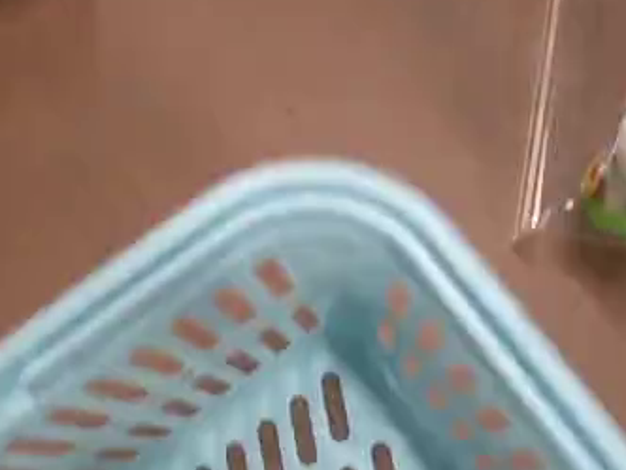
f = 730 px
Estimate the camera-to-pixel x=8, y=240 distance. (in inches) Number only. 17.7
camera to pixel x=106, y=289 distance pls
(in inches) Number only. 9.5
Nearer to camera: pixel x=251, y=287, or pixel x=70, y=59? pixel x=251, y=287
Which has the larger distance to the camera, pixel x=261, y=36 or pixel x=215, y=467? pixel x=261, y=36
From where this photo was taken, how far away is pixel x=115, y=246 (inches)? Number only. 17.3
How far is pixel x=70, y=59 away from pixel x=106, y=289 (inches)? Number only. 11.1
